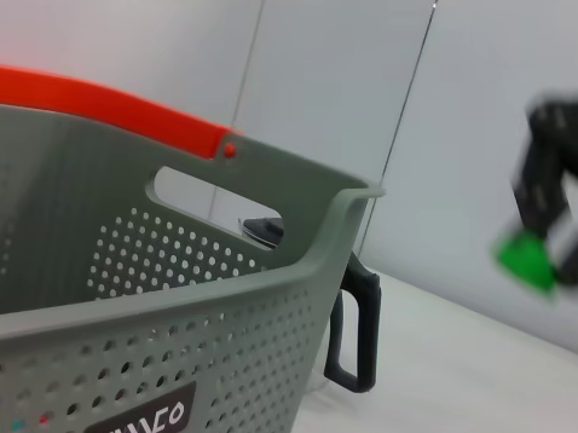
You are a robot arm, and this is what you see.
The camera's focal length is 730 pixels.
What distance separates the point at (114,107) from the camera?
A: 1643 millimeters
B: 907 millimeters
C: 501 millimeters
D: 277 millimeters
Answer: C
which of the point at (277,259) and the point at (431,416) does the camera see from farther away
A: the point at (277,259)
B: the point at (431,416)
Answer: B
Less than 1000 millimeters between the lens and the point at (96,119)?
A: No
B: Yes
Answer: B
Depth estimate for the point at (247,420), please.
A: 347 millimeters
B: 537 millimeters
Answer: A
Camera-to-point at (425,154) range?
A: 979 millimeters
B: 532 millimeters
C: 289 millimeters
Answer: A
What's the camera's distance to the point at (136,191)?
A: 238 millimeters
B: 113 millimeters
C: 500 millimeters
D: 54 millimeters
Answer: C
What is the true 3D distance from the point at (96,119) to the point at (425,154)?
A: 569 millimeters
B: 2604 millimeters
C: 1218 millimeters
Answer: A
